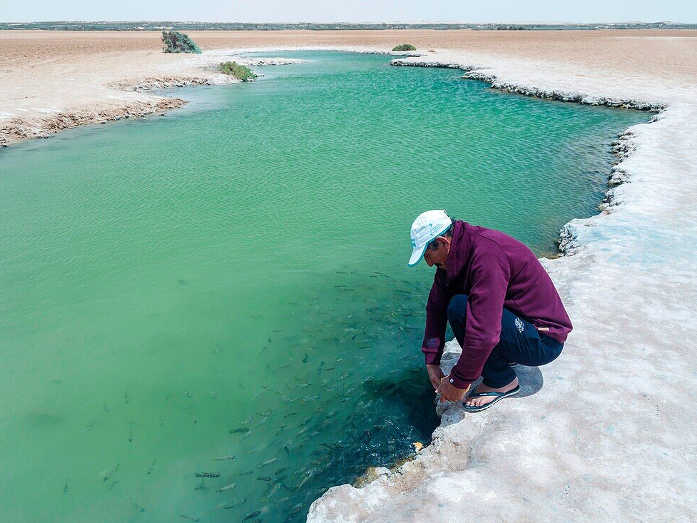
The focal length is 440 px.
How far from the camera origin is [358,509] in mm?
3484

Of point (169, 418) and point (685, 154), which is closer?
point (169, 418)

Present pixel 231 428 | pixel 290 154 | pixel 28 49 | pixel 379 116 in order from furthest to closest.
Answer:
pixel 28 49
pixel 379 116
pixel 290 154
pixel 231 428

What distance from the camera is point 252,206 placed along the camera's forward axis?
1106 cm

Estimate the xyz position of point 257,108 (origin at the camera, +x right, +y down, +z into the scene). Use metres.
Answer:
(-4.79, -8.07, 23.51)

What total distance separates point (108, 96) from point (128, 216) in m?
16.0

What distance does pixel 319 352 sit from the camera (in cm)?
604

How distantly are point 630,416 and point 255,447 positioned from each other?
3.58 metres

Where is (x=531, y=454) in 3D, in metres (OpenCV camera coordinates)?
(1.47, 1.56, 3.57)

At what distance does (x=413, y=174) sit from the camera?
13153mm

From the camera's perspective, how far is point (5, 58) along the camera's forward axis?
126 feet

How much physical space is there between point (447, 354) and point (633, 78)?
30.7 m

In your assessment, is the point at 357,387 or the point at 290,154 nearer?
the point at 357,387

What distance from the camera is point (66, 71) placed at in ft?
103

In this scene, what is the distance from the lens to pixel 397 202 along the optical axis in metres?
11.1

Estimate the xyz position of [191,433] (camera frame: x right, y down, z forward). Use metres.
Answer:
(-1.74, 1.90, 4.93)

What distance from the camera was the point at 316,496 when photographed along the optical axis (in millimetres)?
4084

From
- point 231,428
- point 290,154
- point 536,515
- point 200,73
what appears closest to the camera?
point 536,515

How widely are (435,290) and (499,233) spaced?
2.55 feet

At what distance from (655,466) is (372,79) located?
35.4 meters

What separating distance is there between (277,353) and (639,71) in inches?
1370

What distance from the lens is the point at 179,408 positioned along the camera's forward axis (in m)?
5.27

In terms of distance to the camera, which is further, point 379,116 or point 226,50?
point 226,50
